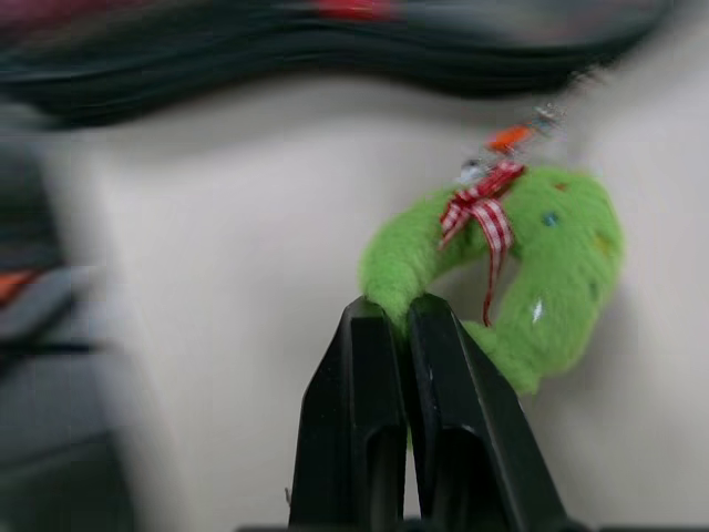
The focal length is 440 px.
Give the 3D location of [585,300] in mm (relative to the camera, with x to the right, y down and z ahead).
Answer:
(50, 7, 90)

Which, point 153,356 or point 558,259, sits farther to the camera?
point 153,356

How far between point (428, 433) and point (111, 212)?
13.1 cm

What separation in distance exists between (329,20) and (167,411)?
0.14 m

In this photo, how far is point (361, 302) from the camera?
89mm

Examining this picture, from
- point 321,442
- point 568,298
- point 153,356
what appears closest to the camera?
point 321,442

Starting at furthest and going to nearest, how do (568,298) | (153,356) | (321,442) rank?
1. (153,356)
2. (568,298)
3. (321,442)

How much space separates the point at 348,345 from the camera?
7.5 cm

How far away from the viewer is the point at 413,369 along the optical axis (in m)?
0.08

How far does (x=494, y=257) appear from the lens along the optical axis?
0.347 feet

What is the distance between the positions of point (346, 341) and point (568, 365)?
0.05m

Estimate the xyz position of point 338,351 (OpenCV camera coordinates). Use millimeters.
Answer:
(-2, 15, 76)

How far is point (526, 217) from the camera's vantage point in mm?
103

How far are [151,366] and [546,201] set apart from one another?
0.398 ft

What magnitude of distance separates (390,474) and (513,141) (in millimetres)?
97

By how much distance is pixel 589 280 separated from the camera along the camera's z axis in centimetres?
9.2

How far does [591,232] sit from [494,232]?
0.068 ft

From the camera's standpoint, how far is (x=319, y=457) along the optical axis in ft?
0.20

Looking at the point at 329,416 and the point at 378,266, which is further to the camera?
the point at 378,266

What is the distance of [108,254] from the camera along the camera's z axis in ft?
0.47

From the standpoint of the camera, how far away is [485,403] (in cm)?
6.5

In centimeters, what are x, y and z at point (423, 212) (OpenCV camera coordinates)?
(1.8, -1.3, 10.4)

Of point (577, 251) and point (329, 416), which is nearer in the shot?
point (329, 416)
